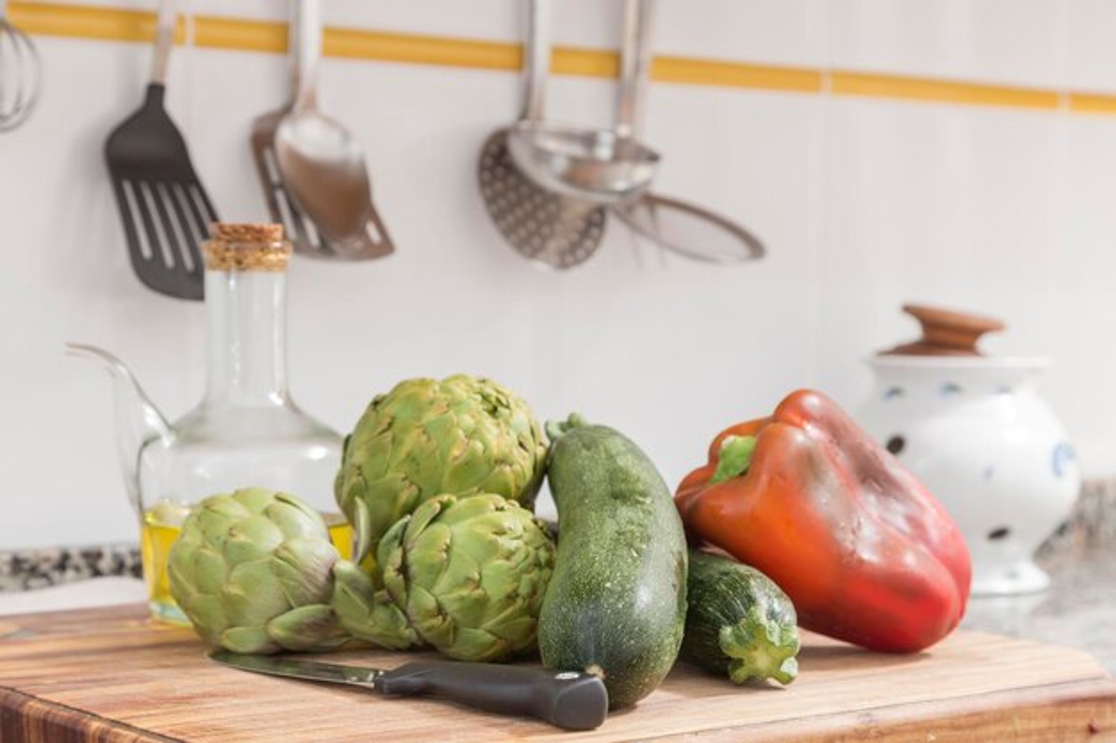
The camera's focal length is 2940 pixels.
The green zucchini near (614,565) vs the jar lid near (945,332): is the first one farther from the camera? Nope
The green artichoke near (457,579) vs the ceramic jar near (977,446): is the first one farther from the camera? Nope
The surface at (129,180) vs the red bell pepper near (833,526): is the first one farther from the camera? Yep
how far is it the jar lid near (945,332) to the red bell pepper near (833,526) 0.58 m
the depth at the surface at (708,113)? 2.01 m
